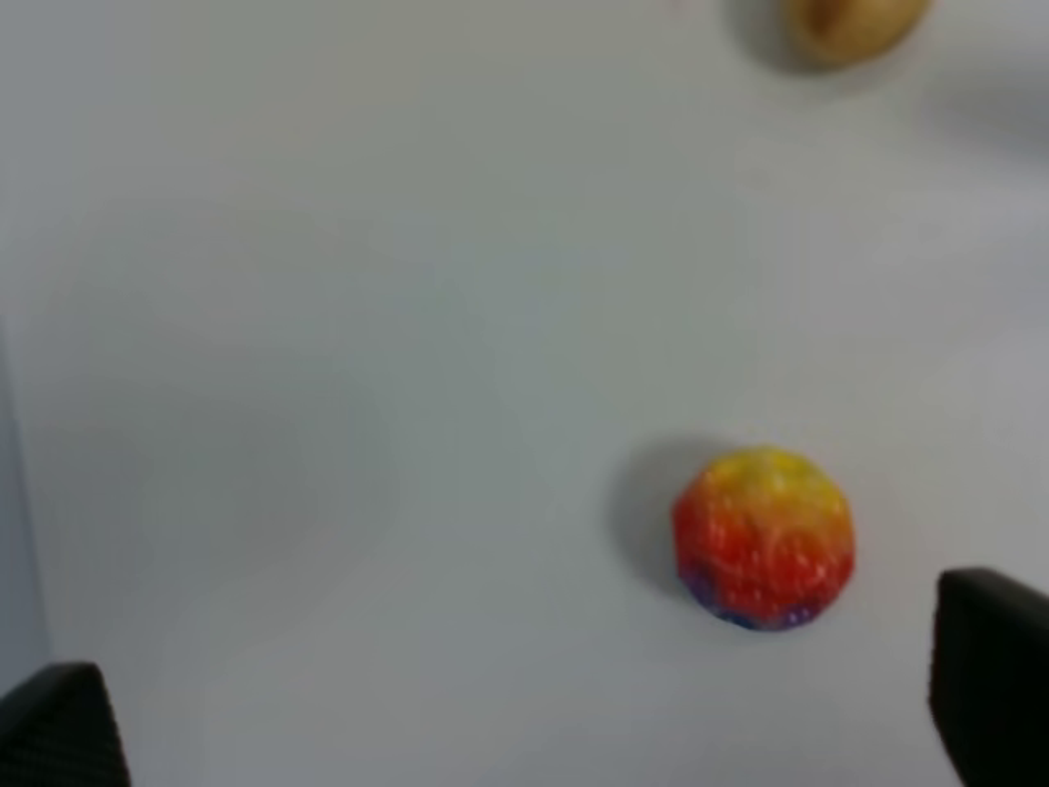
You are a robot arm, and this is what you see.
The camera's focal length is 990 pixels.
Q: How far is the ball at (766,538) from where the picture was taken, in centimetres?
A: Approximately 35.6 cm.
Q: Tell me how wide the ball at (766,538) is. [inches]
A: About 2.6 in.
